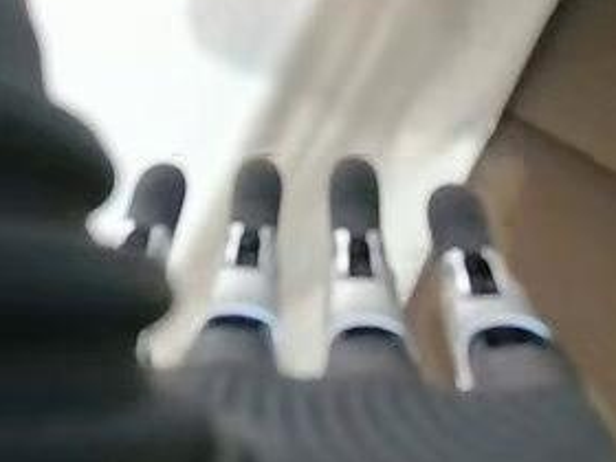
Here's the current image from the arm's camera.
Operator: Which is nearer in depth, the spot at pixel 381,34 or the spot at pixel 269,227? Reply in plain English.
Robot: Pretty sure it's the spot at pixel 269,227.
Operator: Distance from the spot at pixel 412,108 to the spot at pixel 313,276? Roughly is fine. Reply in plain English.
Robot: I get 119 millimetres.
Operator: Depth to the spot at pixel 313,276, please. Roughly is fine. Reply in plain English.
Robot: It's about 439 millimetres away.
